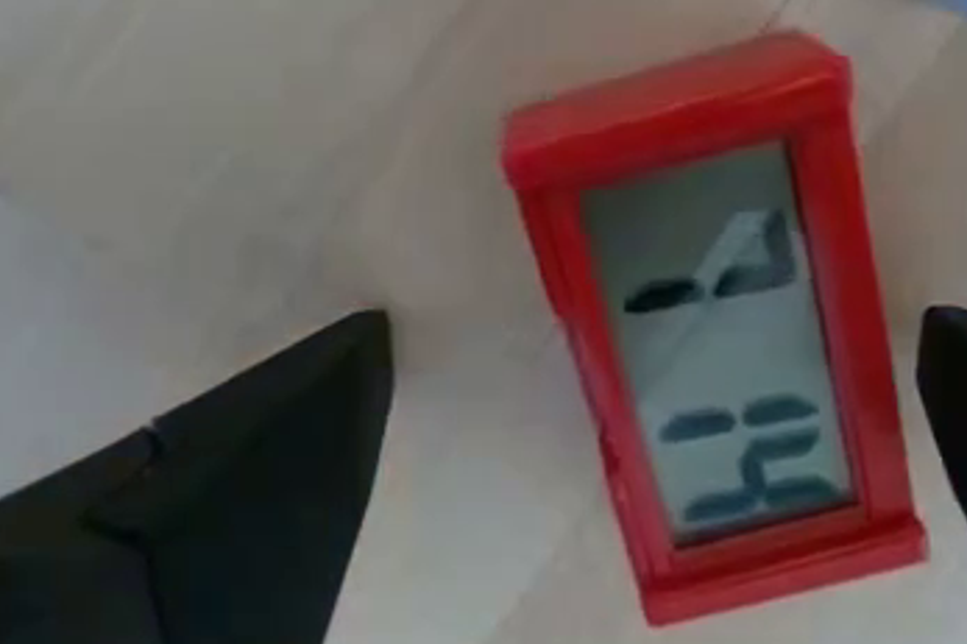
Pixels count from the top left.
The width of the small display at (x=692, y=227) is 2.0cm.
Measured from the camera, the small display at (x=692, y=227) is 8.6cm away.
